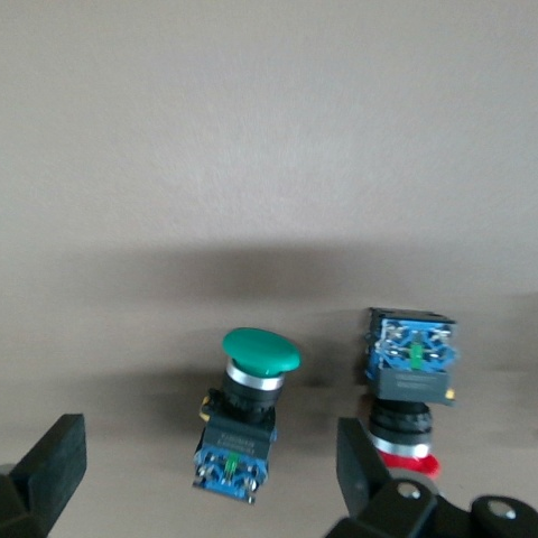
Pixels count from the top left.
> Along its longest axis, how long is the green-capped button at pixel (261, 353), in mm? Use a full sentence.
The estimate for the length of the green-capped button at pixel (261, 353) is 38 millimeters.
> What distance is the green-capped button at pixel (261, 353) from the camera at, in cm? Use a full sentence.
The green-capped button at pixel (261, 353) appears at a camera distance of 20.4 centimeters.
